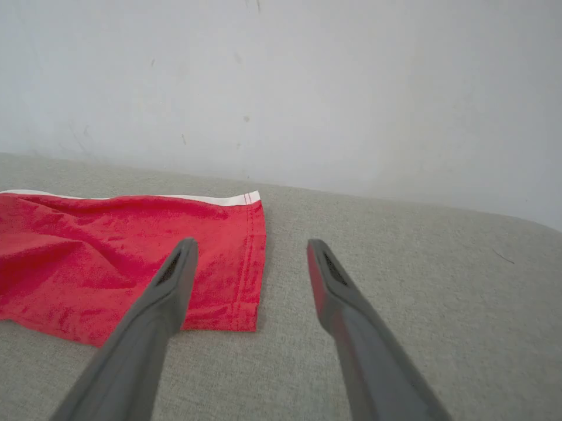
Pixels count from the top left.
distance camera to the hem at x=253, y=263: 25.9 cm
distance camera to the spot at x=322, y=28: 39.1 cm
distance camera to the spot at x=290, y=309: 23.1 cm
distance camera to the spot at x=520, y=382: 19.1 cm
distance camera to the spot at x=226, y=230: 29.7 cm
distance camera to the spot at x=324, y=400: 17.3 cm
